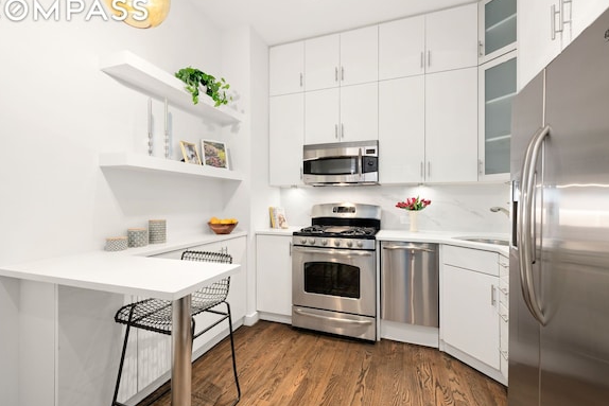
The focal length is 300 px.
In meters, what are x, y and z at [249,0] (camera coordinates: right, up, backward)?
(-0.48, 1.78, -2.59)

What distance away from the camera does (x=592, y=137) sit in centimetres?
89

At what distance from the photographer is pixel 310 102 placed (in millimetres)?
3153

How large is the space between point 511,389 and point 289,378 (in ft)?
4.22

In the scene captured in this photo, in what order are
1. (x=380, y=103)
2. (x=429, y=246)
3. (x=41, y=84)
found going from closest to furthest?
1. (x=41, y=84)
2. (x=429, y=246)
3. (x=380, y=103)

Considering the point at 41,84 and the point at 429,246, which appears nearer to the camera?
the point at 41,84

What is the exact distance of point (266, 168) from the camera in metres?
3.28

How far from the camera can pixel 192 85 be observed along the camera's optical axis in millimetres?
2293

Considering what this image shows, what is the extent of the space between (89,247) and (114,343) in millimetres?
594

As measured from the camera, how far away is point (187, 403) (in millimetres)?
1205

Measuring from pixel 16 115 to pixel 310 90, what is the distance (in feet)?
7.89

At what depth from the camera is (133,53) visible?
196 cm

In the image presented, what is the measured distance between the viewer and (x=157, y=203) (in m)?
2.25

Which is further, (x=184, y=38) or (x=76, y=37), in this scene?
(x=184, y=38)

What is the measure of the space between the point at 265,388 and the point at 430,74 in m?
2.89

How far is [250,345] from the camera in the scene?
248 centimetres

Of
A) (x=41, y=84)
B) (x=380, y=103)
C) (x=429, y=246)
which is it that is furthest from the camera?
(x=380, y=103)

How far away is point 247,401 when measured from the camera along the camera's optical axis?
1.77 m

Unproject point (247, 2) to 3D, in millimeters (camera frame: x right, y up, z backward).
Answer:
(-506, 1779, -2621)

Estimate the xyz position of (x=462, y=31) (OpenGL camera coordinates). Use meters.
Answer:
(1.40, 1.52, -2.66)

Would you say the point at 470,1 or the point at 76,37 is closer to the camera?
the point at 76,37

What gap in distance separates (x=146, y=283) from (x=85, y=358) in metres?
0.69

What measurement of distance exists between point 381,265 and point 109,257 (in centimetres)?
200
